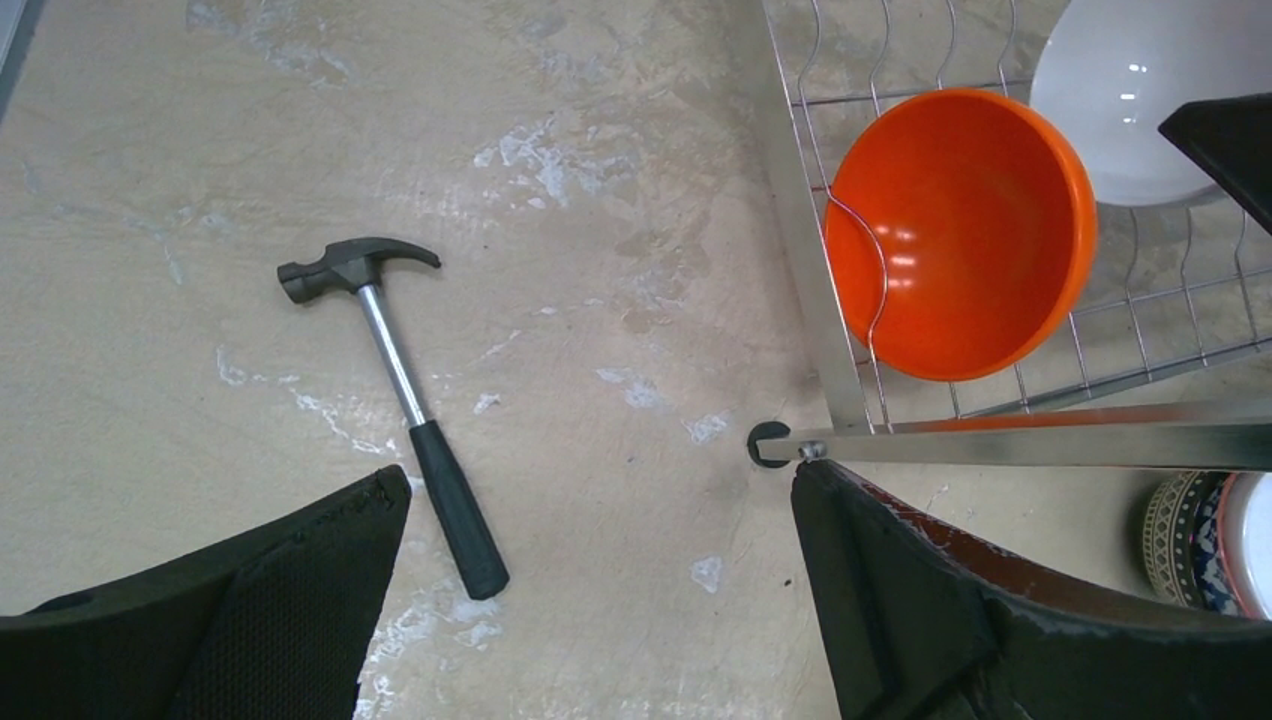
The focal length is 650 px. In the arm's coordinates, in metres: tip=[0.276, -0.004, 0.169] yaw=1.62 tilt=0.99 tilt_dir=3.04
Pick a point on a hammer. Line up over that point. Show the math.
Hammer: pixel (347, 270)
Where the gripper would land: (553, 468)
Gap right in the picture ~ -0.091 m
Gap up in the picture ~ 0.084 m
Picture right, in the arm's axes = (cos(yaw), sin(yaw)) = (cos(1.62), sin(1.62)) = (-0.049, 0.999)
Picture up, in the arm's axes = (-sin(yaw), cos(yaw)) = (-0.999, -0.049)
Move = gap right * picture right + gap up * picture up = -0.091 * (-0.049, 0.999) + 0.084 * (-0.999, -0.049) = (-0.079, -0.095) m
New position = tip + move = (0.276, -0.004) + (-0.079, -0.095) = (0.197, -0.099) m
Distance to move = sqrt((-0.079)**2 + (-0.095)**2) = 0.124 m
Lined up already (within 0.02 m)? 0.124 >= 0.02, so no
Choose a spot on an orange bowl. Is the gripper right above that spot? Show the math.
Orange bowl: pixel (960, 179)
Where the gripper would land: (553, 468)
Gap right in the picture ~ 0.149 m
Gap up in the picture ~ 0.114 m
Picture right, in the arm's axes = (cos(yaw), sin(yaw)) = (cos(1.62), sin(1.62)) = (-0.049, 0.999)
Picture up, in the arm's axes = (-sin(yaw), cos(yaw)) = (-0.999, -0.049)
Move = gap right * picture right + gap up * picture up = 0.149 * (-0.049, 0.999) + 0.114 * (-0.999, -0.049) = (-0.121, 0.143) m
New position = tip + move = (0.276, -0.004) + (-0.121, 0.143) = (0.155, 0.139) m
Distance to move = sqrt((-0.121)**2 + 0.143**2) = 0.187 m
Lined up (within 0.02 m)? 0.187 >= 0.02, so no
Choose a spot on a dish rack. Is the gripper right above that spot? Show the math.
Dish rack: pixel (836, 56)
Where the gripper would land: (553, 468)
Gap right in the picture ~ 0.150 m
Gap up in the picture ~ 0.227 m
Picture right, in the arm's axes = (cos(yaw), sin(yaw)) = (cos(1.62), sin(1.62)) = (-0.049, 0.999)
Picture up, in the arm's axes = (-sin(yaw), cos(yaw)) = (-0.999, -0.049)
Move = gap right * picture right + gap up * picture up = 0.150 * (-0.049, 0.999) + 0.227 * (-0.999, -0.049) = (-0.234, 0.139) m
New position = tip + move = (0.276, -0.004) + (-0.234, 0.139) = (0.042, 0.135) m
Distance to move = sqrt((-0.234)**2 + 0.139**2) = 0.272 m
Lined up (within 0.02 m)? 0.272 >= 0.02, so no
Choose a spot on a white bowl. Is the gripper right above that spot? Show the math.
White bowl: pixel (1142, 56)
Where the gripper would land: (553, 468)
Gap right in the picture ~ 0.242 m
Gap up in the picture ~ 0.178 m
Picture right, in the arm's axes = (cos(yaw), sin(yaw)) = (cos(1.62), sin(1.62)) = (-0.049, 0.999)
Picture up, in the arm's axes = (-sin(yaw), cos(yaw)) = (-0.999, -0.049)
Move = gap right * picture right + gap up * picture up = 0.242 * (-0.049, 0.999) + 0.178 * (-0.999, -0.049) = (-0.190, 0.233) m
New position = tip + move = (0.276, -0.004) + (-0.190, 0.233) = (0.086, 0.229) m
Distance to move = sqrt((-0.190)**2 + 0.233**2) = 0.301 m
Lined up (within 0.02 m)? 0.301 >= 0.02, so no
